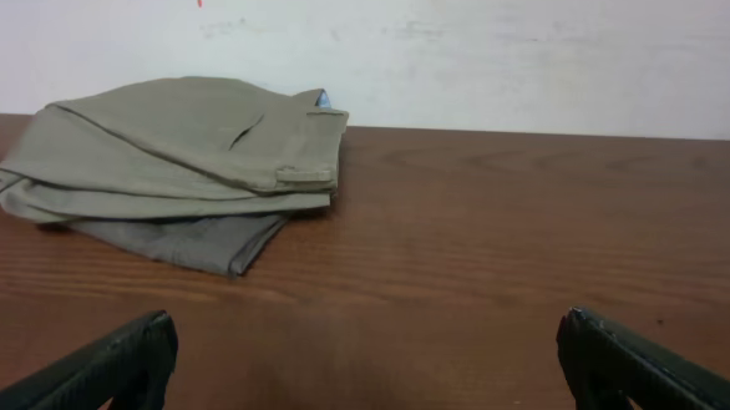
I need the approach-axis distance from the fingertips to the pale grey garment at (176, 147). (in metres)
0.287 m
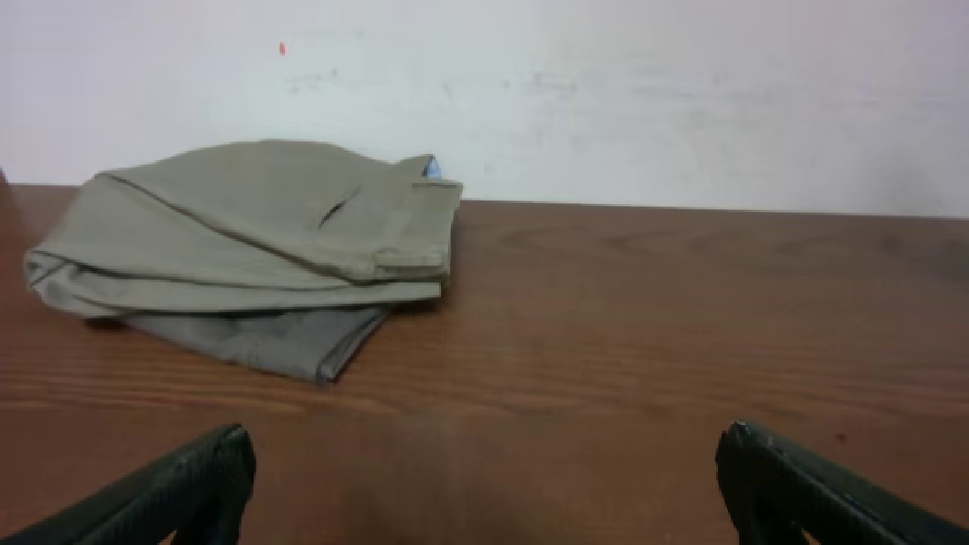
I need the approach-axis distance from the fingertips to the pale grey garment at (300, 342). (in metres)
0.210 m
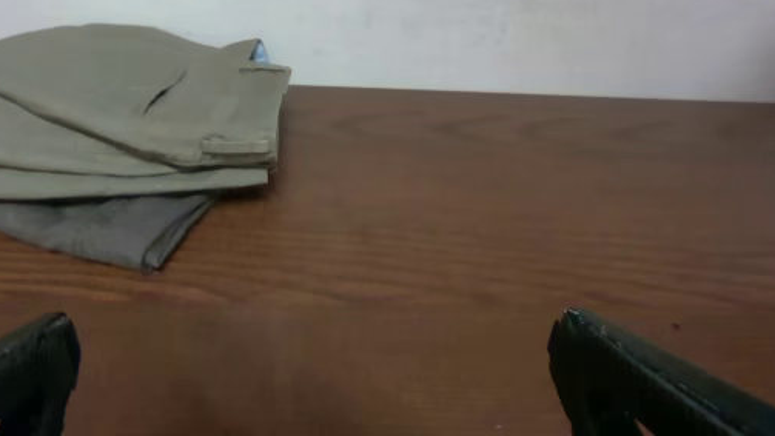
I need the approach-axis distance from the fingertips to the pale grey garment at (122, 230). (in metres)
0.210 m
